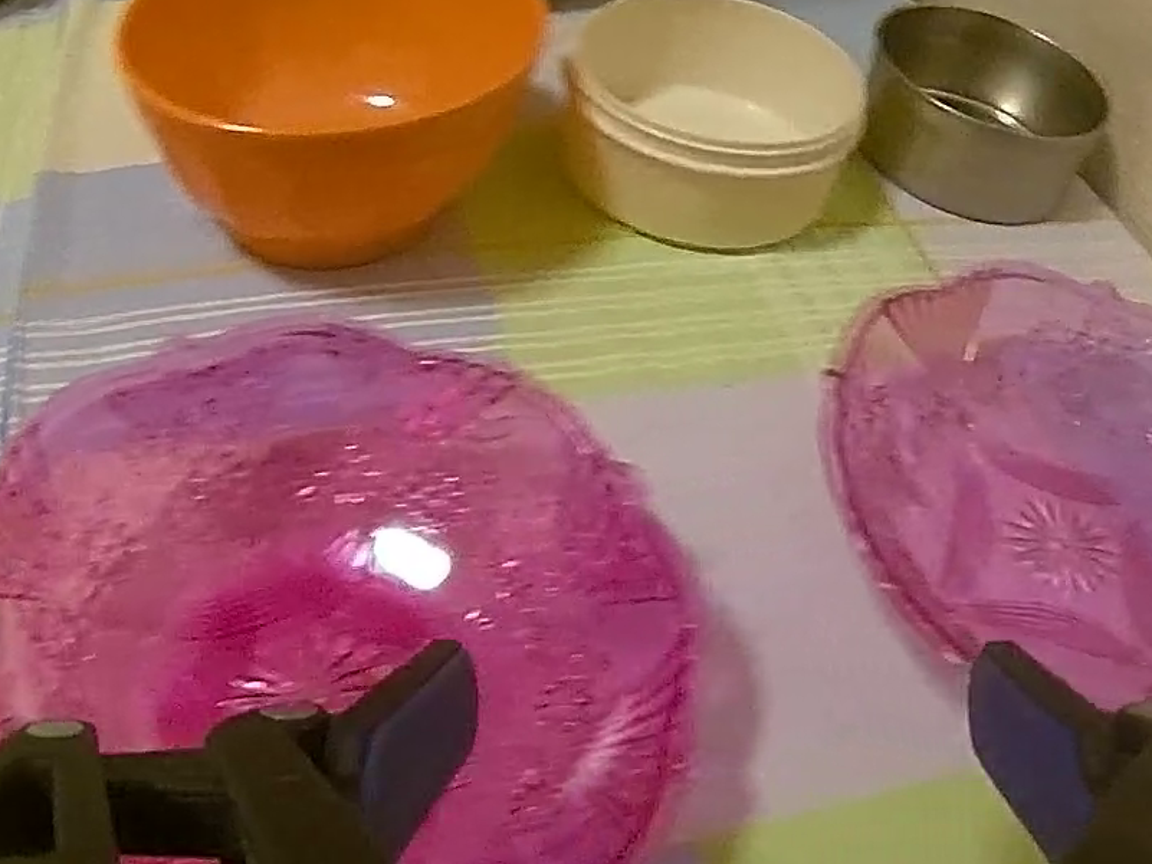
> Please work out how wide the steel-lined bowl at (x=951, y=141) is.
3.9 in
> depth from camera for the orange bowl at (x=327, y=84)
15.5 in
